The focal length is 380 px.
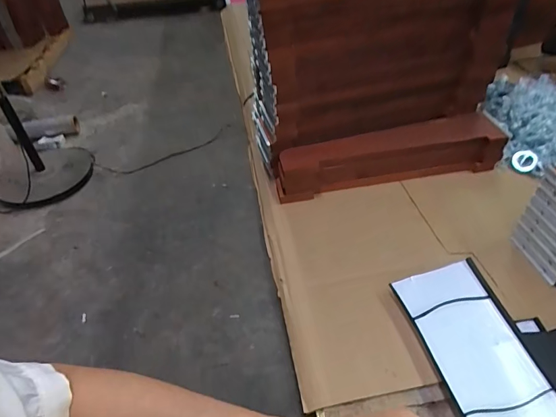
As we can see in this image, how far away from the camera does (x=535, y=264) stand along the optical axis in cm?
47.9

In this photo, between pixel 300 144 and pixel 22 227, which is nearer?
pixel 300 144

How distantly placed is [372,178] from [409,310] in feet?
0.791

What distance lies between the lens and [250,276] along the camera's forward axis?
1370mm

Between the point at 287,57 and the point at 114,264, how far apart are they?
1145 millimetres

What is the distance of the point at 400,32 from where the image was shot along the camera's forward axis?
53.9 cm

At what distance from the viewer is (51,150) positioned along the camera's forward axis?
1889 millimetres

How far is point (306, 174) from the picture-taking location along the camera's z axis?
1.837 feet

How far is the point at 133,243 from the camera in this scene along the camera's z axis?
58.08 inches

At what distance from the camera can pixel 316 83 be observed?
0.541 metres

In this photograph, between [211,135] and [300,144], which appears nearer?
[300,144]

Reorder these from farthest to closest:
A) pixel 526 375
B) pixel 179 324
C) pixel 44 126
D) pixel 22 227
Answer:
pixel 44 126 > pixel 22 227 > pixel 179 324 > pixel 526 375

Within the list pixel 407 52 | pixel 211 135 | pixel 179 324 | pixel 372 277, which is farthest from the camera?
pixel 211 135

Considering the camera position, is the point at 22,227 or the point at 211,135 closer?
the point at 22,227

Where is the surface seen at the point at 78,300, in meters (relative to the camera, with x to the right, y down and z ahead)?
(-0.658, 0.304, 1.259)

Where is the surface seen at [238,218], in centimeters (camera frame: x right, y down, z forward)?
(-16.6, 4.4, 160.4)

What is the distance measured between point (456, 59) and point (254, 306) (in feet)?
3.147

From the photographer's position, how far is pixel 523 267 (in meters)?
0.482

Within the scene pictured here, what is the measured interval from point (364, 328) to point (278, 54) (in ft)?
1.205

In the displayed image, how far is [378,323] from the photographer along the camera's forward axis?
0.484 meters

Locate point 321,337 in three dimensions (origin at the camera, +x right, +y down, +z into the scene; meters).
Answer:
(0.055, 0.164, 0.485)

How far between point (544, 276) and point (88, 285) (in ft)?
4.361

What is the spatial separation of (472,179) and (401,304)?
280 mm
